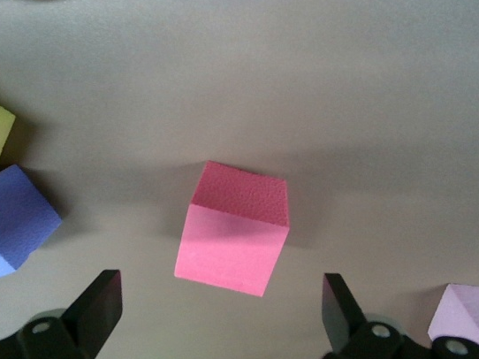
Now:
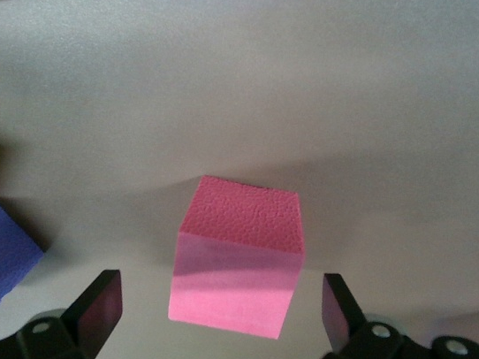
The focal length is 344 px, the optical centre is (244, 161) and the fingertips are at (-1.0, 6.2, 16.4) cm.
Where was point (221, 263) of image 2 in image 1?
[221, 232]
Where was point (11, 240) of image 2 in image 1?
[35, 206]
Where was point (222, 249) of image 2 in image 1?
[223, 220]
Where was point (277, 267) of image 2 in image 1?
[266, 237]
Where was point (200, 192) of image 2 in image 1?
[205, 174]
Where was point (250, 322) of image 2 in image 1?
[241, 281]
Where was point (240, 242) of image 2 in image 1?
[239, 215]
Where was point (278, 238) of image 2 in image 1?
[269, 214]
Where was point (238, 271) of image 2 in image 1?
[234, 239]
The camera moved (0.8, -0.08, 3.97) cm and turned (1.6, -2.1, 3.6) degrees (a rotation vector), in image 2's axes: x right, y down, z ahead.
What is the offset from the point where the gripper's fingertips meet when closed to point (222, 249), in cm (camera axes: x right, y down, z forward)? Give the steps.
In image 1: (223, 220)
Lens distortion: small
Corrected for the turn = (223, 220) rotated by (-1.6, 2.1, -3.6) degrees = (240, 231)
Parallax in x = 240 - 222 = 18 px
Pixels from centre = 240 - 244 = -4 px
Depth = (focal length × move right - pixels from centre × move ahead) / parallax = (344 × 0.8 - (-4) × 3.97) / 18 = (275.2 - (-15.88)) / 18 = 291.08 / 18 = 16.2 cm
Right of the camera = (x - centre x) × depth / focal length = (222 - 244) × 16.2 / 344 = -1.0 cm
Down from the camera = (y - centre y) × depth / focal length = (249 - 161) × 16.2 / 344 = 4.1 cm
Offset = (right, down, depth) - fingertips = (-1.0, 4.1, 16.2) - (-1.0, 6.2, 16.4) = (0.0, -2.1, -0.2) cm
Is that point where the fingertips would close? no
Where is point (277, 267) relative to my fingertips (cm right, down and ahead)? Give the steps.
In image 1: (266, 237)
Lens distortion: small
Corrected for the turn = (266, 237) rotated by (-1.6, 2.1, -3.6) degrees = (284, 245)
Parallax in y = 245 - 267 = -22 px
Pixels from centre = 245 - 161 = 84 px
Depth = (focal length × move down - pixels from centre × move ahead) / parallax = (344 × (-0.08) - 84 × 3.97) / (-22) = (-27.52 - 333.48) / (-22) = -361 / (-22) = 16.4 cm
Right of the camera = (x - centre x) × depth / focal length = (277 - 244) × 16.4 / 344 = 1.6 cm
Down from the camera = (y - centre y) × depth / focal length = (267 - 161) × 16.4 / 344 = 5.1 cm
Offset = (right, down, depth) - fingertips = (1.6, 5.1, 16.4) - (-1.0, 6.2, 16.4) = (2.6, -1.1, 0.0) cm
Is that point where the fingertips would close? maybe
